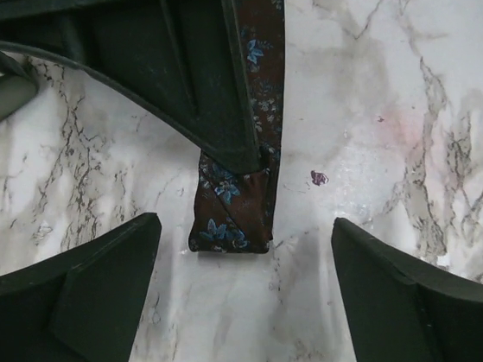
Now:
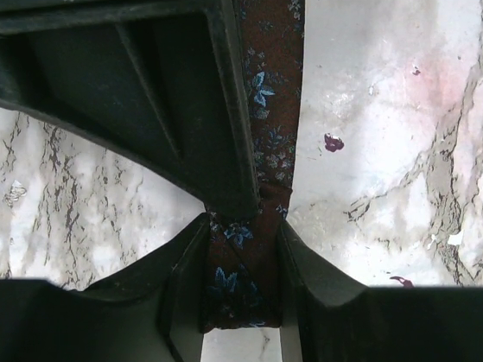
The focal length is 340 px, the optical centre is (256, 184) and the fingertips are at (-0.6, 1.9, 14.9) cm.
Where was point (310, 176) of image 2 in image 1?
[302, 208]
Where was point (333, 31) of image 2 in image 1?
[309, 93]
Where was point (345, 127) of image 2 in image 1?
[327, 164]
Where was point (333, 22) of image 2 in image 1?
[309, 87]
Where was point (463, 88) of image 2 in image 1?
[421, 130]
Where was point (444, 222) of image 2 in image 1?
[429, 244]
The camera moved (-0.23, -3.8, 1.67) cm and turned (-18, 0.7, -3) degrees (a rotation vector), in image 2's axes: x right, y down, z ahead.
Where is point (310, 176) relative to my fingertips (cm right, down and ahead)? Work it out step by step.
In image 1: (302, 208)
Lens distortion: small
Without the rotation = (302, 208) rotated by (18, -0.7, 3) degrees = (300, 102)
Shift in y = 102 - 176 = -74 px
Pixels from centre = 102 - 184 = -82 px
Depth = (focal length * move down - pixels from centre * move ahead) / shift = (340 * (-3.8) - (-82) * 1.67) / (-74) = (-1292 - (-136.94)) / (-74) = -1155.06 / (-74) = 15.6 cm
Right of the camera = (x - centre x) * depth / focal length = (310 - 256) * 15.6 / 340 = 2.5 cm
Down from the camera = (y - centre y) * depth / focal length = (176 - 184) * 15.6 / 340 = -0.4 cm
From the fingertips = (right, down, depth) - fingertips = (2.5, -0.4, 15.6) - (-0.6, 1.9, 14.9) = (3.1, -2.3, 0.7) cm
If I closed now, would that point be between the fingertips? no
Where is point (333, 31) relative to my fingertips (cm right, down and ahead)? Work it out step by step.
In image 1: (309, 93)
Lens distortion: small
Without the rotation = (309, 93) rotated by (18, -0.7, 3) degrees = (321, -33)
Shift in y = -33 - 31 = -64 px
Pixels from centre = -33 - 184 = -217 px
Depth = (focal length * move down - pixels from centre * move ahead) / shift = (340 * (-3.8) - (-217) * 1.67) / (-64) = (-1292 - (-362.39)) / (-64) = -929.61 / (-64) = 14.5 cm
Right of the camera = (x - centre x) * depth / focal length = (333 - 256) * 14.5 / 340 = 3.3 cm
Down from the camera = (y - centre y) * depth / focal length = (31 - 184) * 14.5 / 340 = -6.5 cm
From the fingertips = (right, down, depth) - fingertips = (3.3, -6.5, 14.5) - (-0.6, 1.9, 14.9) = (3.9, -8.4, -0.4) cm
If I closed now, would that point be between the fingertips? no
